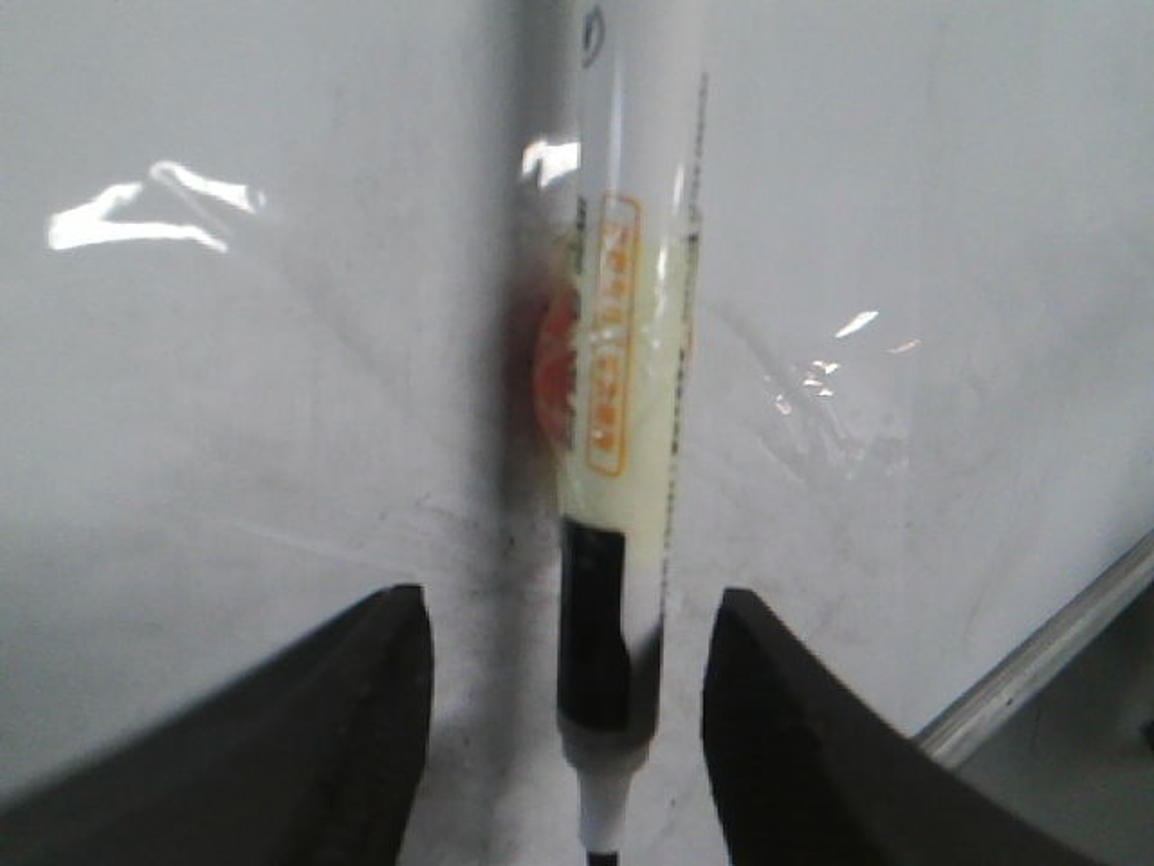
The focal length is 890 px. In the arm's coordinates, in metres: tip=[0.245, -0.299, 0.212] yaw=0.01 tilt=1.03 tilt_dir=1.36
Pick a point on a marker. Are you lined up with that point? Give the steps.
Marker: at (615, 334)
Where the gripper would land, going straight down: (564, 659)
Offset right in the picture ≈ -0.006 m, ignoring height (the point only appears right of the landing spot because of the viewpoint)
Offset up in the picture ≈ 0.031 m
Picture right, in the arm's axes = (cos(yaw), sin(yaw)) = (cos(0.01), sin(0.01)) = (1.000, 0.010)
Picture up, in the arm's axes = (-sin(yaw), cos(yaw)) = (-0.010, 1.000)
Move = offset right × picture right + offset up × picture up = -0.006 × (1.000, 0.010) + 0.031 × (-0.010, 1.000) = (-0.006, 0.031) m
Target = tip + move = (0.245, -0.299) + (-0.006, 0.031) = (0.239, -0.268) m
Distance to move = √((-0.006)² + 0.031²) = 0.032 m
Lined up (within 0.02 m)? 0.032 ≥ 0.02, so no
